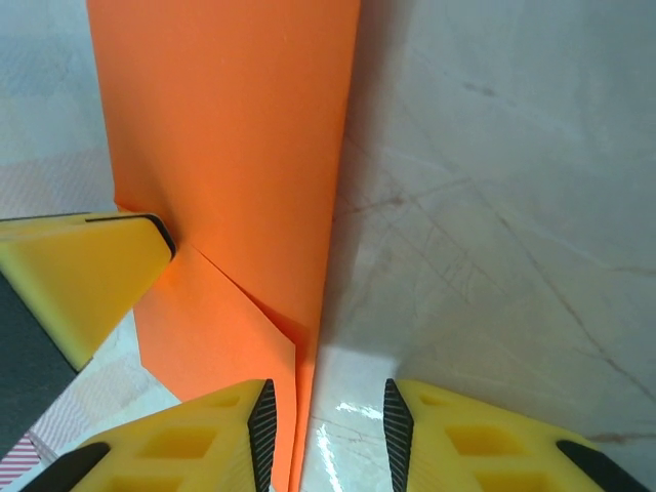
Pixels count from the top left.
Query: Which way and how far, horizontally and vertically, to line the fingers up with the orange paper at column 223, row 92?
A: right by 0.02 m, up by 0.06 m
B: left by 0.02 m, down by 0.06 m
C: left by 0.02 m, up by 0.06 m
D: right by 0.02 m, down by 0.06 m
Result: C
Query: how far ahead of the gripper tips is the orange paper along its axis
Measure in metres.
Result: 0.03 m
